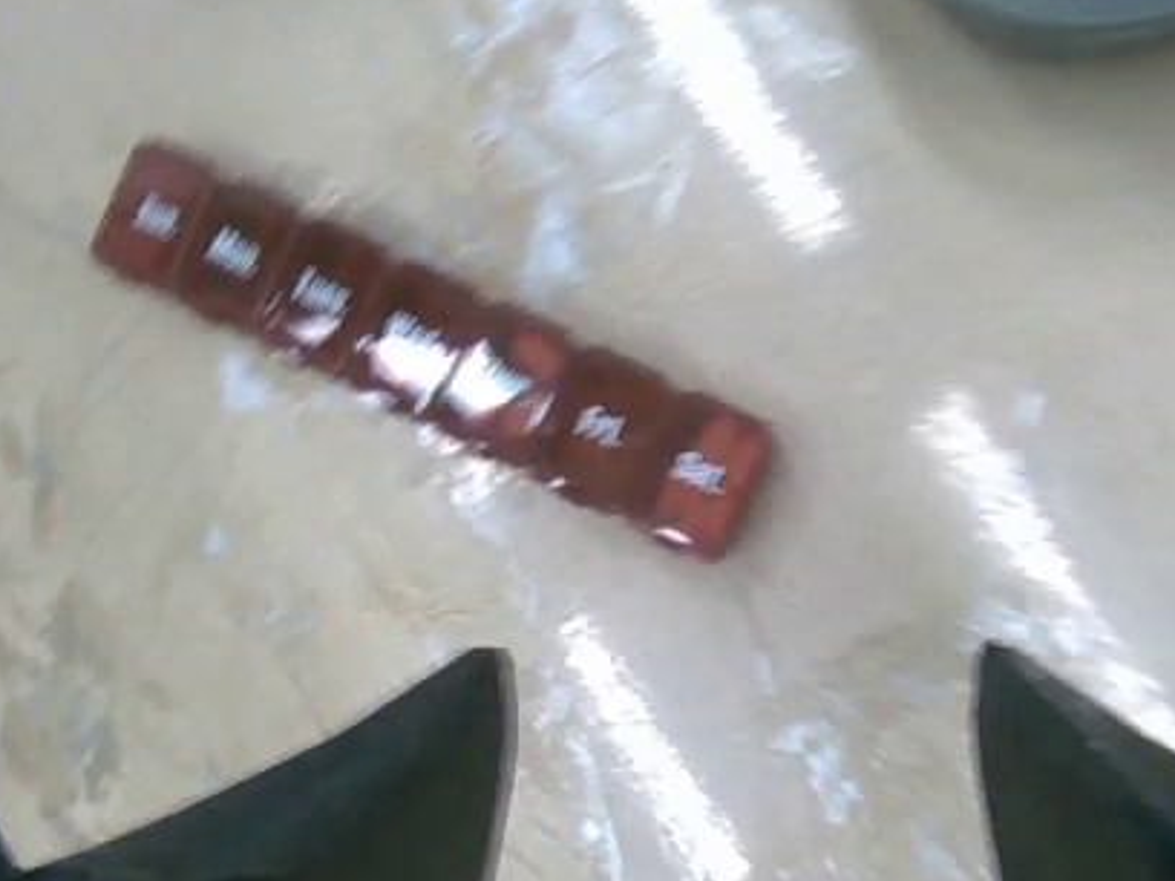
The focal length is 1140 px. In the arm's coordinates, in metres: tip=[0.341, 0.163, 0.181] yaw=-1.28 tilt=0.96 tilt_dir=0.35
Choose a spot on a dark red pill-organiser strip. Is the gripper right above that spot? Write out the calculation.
Dark red pill-organiser strip: at (594, 424)
Going straight down, the gripper lands at: (797, 646)
Gap right in the image ~ -0.051 m
Gap up in the image ~ 0.058 m
Image right, in the arm's axes = (cos(yaw), sin(yaw)) = (cos(-1.28), sin(-1.28)) = (0.287, -0.958)
Image up, in the arm's axes = (-sin(yaw), cos(yaw)) = (0.958, 0.287)
Move = gap right * image right + gap up * image up = -0.051 * (0.287, -0.958) + 0.058 * (0.958, 0.287) = (0.041, 0.066) m
Target = tip + move = (0.341, 0.163) + (0.041, 0.066) = (0.382, 0.229) m
Distance to move = sqrt(0.041**2 + 0.066**2) = 0.078 m
Lined up (within 0.02 m)? 0.078 >= 0.02, so no
